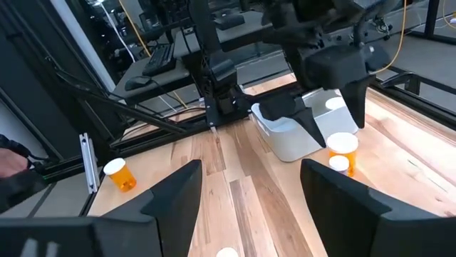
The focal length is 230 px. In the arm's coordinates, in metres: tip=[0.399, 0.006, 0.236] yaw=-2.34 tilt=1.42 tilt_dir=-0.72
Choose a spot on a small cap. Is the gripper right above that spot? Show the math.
Small cap: at (343, 143)
Going straight down, the gripper lands: below the picture
Offset right in the picture ≈ 0.120 m
Offset up in the picture ≈ 0.219 m
Picture right, in the arm's axes = (cos(yaw), sin(yaw)) = (cos(-2.34), sin(-2.34)) = (-0.696, -0.718)
Picture up, in the arm's axes = (-sin(yaw), cos(yaw)) = (0.718, -0.696)
Move = offset right × picture right + offset up × picture up = 0.120 × (-0.696, -0.718) + 0.219 × (0.718, -0.696) = (0.074, -0.239) m
Target = tip + move = (0.399, 0.006) + (0.074, -0.239) = (0.473, -0.233) m
Length of the move = √(0.074² + (-0.239)²) = 0.250 m
Lined up (within 0.02 m)? 0.250 ≥ 0.02, so no
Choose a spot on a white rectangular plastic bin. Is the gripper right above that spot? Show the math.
White rectangular plastic bin: at (292, 143)
Going straight down, the gripper lands: below the picture
Offset right in the picture ≈ 0.048 m
Offset up in the picture ≈ 0.262 m
Picture right, in the arm's axes = (cos(yaw), sin(yaw)) = (cos(-2.34), sin(-2.34)) = (-0.696, -0.718)
Picture up, in the arm's axes = (-sin(yaw), cos(yaw)) = (0.718, -0.696)
Move = offset right × picture right + offset up × picture up = 0.048 × (-0.696, -0.718) + 0.262 × (0.718, -0.696) = (0.155, -0.217) m
Target = tip + move = (0.399, 0.006) + (0.155, -0.217) = (0.554, -0.211) m
Length of the move = √(0.155² + (-0.217)²) = 0.267 m
Lined up (within 0.02 m)? 0.267 ≥ 0.02, so no
